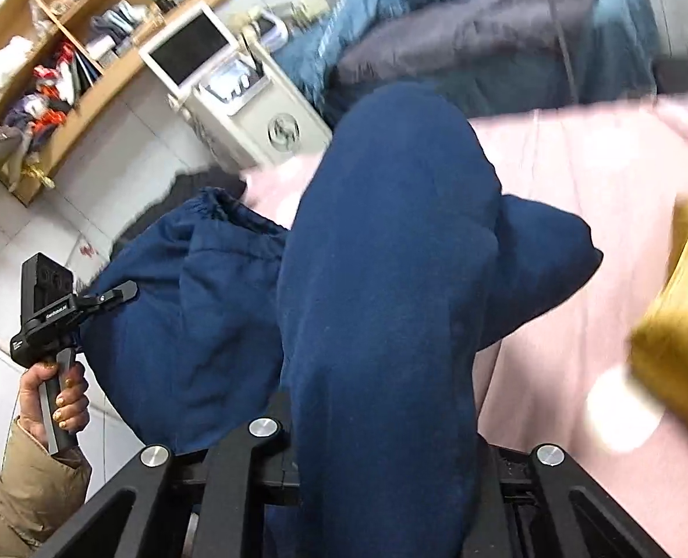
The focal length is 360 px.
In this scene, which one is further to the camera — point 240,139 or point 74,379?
point 240,139

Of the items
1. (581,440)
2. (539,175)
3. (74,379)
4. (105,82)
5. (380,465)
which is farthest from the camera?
(105,82)

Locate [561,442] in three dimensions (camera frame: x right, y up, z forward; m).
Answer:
(0.186, -0.142, 0.241)

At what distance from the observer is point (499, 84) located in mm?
797

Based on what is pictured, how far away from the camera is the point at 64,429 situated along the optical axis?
0.990 feet

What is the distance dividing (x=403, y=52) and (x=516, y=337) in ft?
3.518

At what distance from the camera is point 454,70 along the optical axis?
0.876 meters

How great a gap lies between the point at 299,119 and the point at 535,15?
40.20 inches

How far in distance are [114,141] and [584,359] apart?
1977 mm

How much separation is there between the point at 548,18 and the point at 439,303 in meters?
0.868

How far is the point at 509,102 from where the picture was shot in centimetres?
82.7

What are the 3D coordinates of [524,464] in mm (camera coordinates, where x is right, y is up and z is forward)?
(44, -46, 72)

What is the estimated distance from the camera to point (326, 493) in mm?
70

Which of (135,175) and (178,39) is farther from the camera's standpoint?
(135,175)

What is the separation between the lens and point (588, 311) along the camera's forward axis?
11.53 inches

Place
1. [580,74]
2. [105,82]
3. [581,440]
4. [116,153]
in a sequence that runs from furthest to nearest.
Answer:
[116,153], [105,82], [580,74], [581,440]

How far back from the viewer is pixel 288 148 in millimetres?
1396

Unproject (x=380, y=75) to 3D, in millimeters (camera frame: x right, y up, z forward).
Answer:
(137, 774, 1194)

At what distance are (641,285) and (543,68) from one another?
655 mm

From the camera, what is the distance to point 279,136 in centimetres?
135.7

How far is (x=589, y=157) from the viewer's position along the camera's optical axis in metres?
0.382

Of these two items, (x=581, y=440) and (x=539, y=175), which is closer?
(x=581, y=440)

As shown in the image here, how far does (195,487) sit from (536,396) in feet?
0.992
